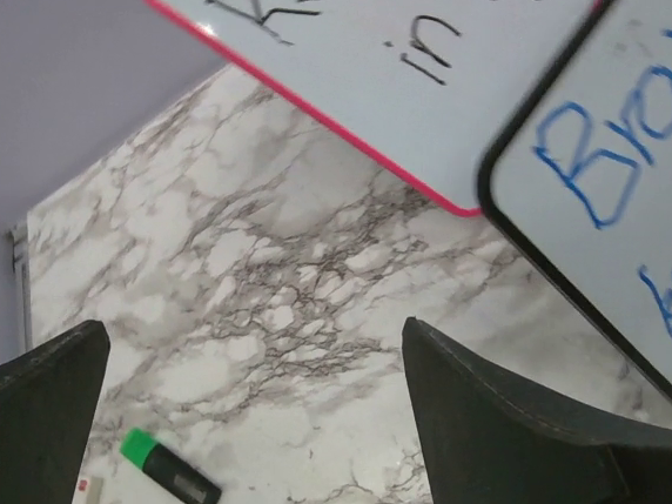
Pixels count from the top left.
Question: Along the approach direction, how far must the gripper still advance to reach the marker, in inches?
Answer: 2.3 inches in the pointing direction.

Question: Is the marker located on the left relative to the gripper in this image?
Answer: yes

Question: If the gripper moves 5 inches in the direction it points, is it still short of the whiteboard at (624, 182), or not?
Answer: no

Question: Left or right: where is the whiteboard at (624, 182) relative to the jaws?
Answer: Right.

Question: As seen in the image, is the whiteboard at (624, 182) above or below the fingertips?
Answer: In the image, the whiteboard at (624, 182) is above the fingertips.

